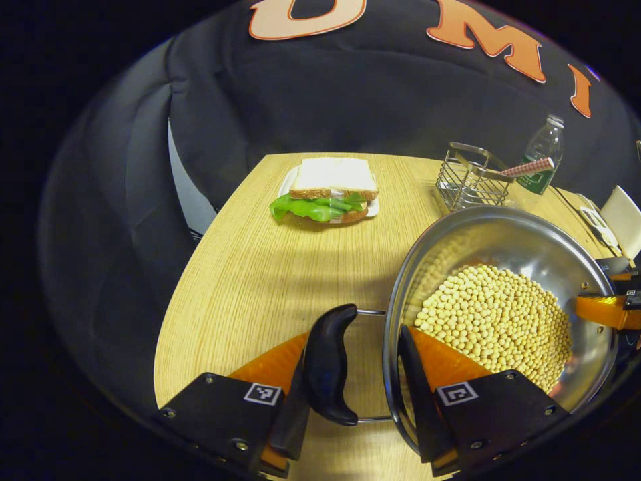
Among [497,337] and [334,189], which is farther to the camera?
[334,189]

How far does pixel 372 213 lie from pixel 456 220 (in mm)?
111

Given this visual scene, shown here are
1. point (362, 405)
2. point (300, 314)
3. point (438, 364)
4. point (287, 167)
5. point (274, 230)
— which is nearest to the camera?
point (438, 364)

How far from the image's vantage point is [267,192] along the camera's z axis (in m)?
0.315

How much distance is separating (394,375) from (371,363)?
0.069 metres

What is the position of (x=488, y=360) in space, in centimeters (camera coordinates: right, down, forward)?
(13.2, 11.4, 10.7)

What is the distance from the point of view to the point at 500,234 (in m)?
0.156

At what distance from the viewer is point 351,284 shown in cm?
19.0

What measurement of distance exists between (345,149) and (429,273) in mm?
415

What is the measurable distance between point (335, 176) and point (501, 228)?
0.629ft

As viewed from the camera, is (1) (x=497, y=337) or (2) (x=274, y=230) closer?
(1) (x=497, y=337)

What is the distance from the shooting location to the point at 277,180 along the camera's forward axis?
1.127ft

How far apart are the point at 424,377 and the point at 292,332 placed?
115 mm

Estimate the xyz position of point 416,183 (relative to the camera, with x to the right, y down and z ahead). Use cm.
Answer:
(15.4, -10.8, 31.3)

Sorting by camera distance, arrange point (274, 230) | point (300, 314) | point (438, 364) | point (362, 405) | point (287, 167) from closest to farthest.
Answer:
point (438, 364) → point (362, 405) → point (300, 314) → point (274, 230) → point (287, 167)

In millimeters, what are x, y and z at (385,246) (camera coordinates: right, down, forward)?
(69, 7, 219)

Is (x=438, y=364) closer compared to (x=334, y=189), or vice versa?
(x=438, y=364)

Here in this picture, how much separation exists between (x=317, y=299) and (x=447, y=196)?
226 millimetres

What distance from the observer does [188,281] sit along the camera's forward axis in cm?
20.3

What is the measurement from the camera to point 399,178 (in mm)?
324

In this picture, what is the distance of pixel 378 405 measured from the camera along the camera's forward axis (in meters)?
0.111

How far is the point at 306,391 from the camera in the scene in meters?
0.075

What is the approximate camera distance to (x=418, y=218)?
0.247 metres
